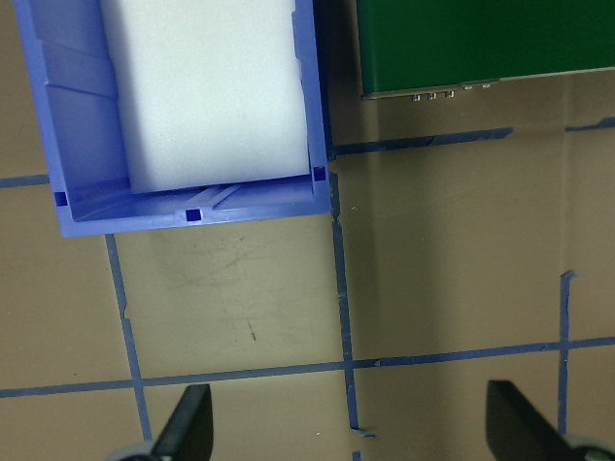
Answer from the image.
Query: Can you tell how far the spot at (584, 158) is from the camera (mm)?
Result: 450mm
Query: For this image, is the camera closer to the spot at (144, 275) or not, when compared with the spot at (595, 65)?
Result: no
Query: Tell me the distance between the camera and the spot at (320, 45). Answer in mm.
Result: 433mm
